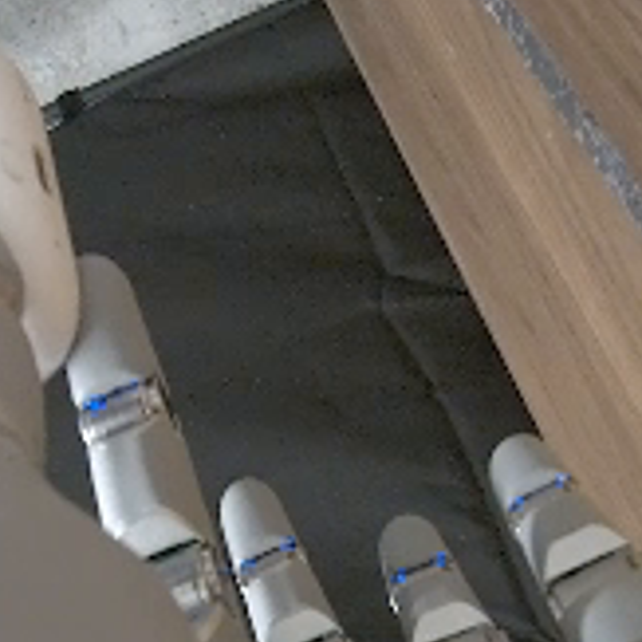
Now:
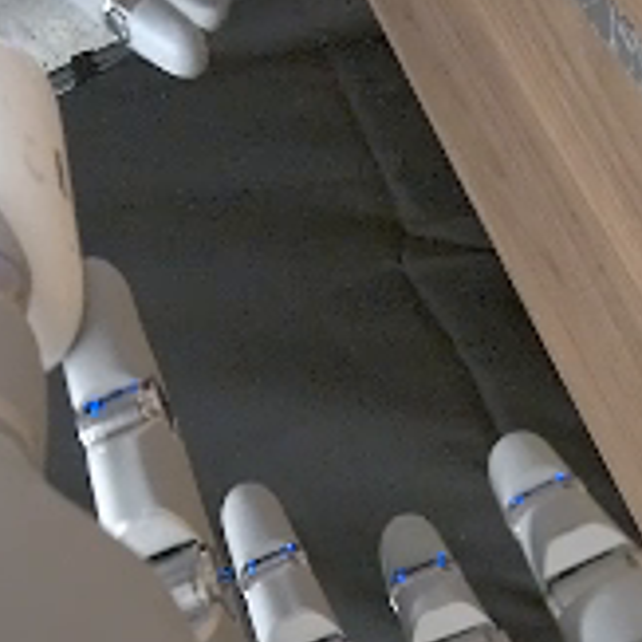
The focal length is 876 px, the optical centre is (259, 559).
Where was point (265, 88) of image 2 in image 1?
[250, 130]
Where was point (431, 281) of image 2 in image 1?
[410, 324]
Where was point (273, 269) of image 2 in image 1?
[257, 309]
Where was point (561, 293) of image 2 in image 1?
[534, 345]
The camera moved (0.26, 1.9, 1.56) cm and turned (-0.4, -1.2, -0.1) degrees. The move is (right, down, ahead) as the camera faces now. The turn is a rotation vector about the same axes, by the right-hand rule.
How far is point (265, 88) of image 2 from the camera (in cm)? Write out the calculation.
Match in image 1: (250, 130)
Lens distortion: small, but non-square pixels can throw off triangulation
Depth ≈ 76.7 cm
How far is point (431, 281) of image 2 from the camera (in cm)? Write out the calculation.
Match in image 1: (410, 324)
Lens distortion: small, but non-square pixels can throw off triangulation
Depth ≈ 62.8 cm
